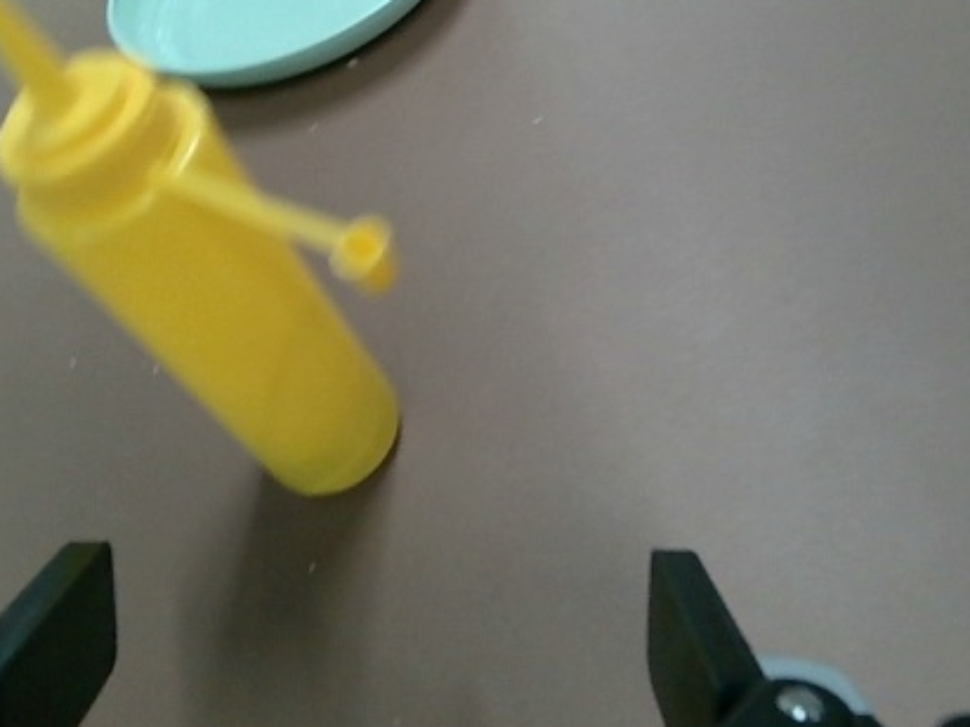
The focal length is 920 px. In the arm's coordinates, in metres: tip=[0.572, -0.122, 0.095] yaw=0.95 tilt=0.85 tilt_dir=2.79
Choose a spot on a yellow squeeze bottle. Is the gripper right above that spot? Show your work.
Yellow squeeze bottle: at (138, 194)
Spot straight below the gripper: (517, 695)
Error right in the picture ≈ -0.045 m
Error up in the picture ≈ 0.071 m
Picture right, in the arm's axes = (cos(yaw), sin(yaw)) = (cos(0.95), sin(0.95)) = (0.582, 0.813)
Picture up, in the arm's axes = (-sin(yaw), cos(yaw)) = (-0.813, 0.582)
Move = error right × picture right + error up × picture up = -0.045 × (0.582, 0.813) + 0.071 × (-0.813, 0.582) = (-0.084, 0.005) m
Target = tip + move = (0.572, -0.122) + (-0.084, 0.005) = (0.488, -0.117) m
Length of the move = √((-0.084)² + 0.005²) = 0.084 m
Lined up (within 0.02 m)? 0.084 ≥ 0.02, so no
